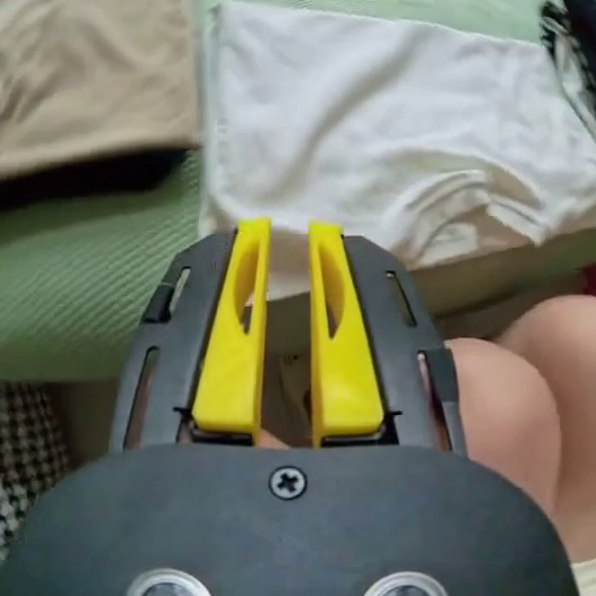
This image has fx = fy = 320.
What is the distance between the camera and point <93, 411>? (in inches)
23.2
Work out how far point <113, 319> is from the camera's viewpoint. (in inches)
8.4
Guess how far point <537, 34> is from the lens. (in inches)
13.5
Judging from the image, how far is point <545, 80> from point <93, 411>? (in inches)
40.0
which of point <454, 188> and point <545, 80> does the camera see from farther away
point <545, 80>
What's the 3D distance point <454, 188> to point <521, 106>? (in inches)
7.5
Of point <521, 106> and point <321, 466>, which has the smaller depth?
point <321, 466>
